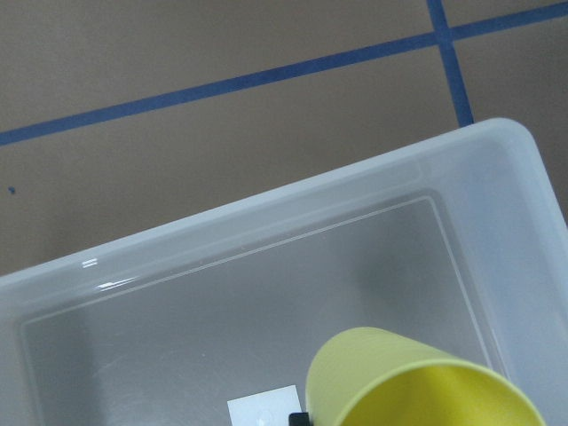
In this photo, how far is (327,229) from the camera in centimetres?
25.4

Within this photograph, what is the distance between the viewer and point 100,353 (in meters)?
0.251

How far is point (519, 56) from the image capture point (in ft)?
0.878

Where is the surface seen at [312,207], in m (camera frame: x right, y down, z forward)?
(0.017, -0.005, 0.253)

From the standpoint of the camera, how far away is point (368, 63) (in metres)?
0.263

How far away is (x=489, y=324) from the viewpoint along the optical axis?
252mm

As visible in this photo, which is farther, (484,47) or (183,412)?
(484,47)

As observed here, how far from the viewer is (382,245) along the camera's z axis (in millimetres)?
255

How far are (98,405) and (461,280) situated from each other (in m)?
0.233

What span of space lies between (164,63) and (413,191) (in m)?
0.174

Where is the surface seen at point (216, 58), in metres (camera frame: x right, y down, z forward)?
(-0.043, -0.099, 0.261)

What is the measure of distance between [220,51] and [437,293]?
20.3cm

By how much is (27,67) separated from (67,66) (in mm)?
25

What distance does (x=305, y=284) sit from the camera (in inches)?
9.97

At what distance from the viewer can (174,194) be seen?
0.253 metres

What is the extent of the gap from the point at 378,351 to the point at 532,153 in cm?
16.5

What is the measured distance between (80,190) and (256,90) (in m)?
0.124

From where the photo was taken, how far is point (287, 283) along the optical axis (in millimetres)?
253

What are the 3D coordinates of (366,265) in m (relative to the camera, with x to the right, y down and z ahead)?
(0.050, 0.031, 0.254)
